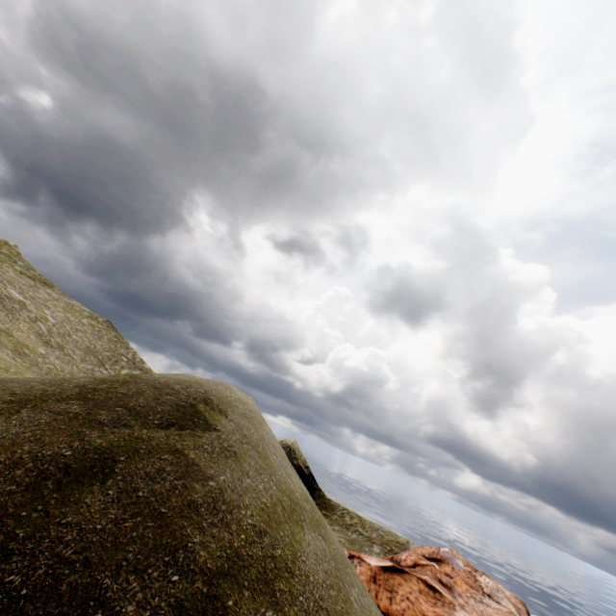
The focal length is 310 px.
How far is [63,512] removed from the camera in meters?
4.66

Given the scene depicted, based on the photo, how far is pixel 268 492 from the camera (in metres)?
6.91

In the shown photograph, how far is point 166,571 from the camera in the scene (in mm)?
4410

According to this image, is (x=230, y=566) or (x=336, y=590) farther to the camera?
(x=336, y=590)

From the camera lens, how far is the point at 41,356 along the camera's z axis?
23078mm

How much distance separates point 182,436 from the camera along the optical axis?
22.7ft

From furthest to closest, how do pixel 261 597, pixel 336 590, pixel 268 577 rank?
pixel 336 590 → pixel 268 577 → pixel 261 597

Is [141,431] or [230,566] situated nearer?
[230,566]

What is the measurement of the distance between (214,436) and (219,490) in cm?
152

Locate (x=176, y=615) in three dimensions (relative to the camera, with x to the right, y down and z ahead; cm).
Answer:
(-171, 401, 402)

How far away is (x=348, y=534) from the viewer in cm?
2367

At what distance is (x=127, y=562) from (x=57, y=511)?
141cm

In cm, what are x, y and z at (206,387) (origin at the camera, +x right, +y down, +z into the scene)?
(-306, 239, 928)

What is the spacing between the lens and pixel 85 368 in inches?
1118

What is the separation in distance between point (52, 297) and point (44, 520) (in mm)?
39422

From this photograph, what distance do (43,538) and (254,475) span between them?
372 centimetres

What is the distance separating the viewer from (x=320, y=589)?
233 inches

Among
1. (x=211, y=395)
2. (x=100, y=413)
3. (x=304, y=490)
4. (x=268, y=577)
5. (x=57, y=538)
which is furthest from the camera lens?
(x=304, y=490)

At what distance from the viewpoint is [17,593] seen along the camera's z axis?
12.1ft

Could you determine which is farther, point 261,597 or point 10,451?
point 10,451

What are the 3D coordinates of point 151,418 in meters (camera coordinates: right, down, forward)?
(-3.65, 2.57, 7.19)

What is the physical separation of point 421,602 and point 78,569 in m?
14.0

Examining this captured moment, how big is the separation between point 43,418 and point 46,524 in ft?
9.37
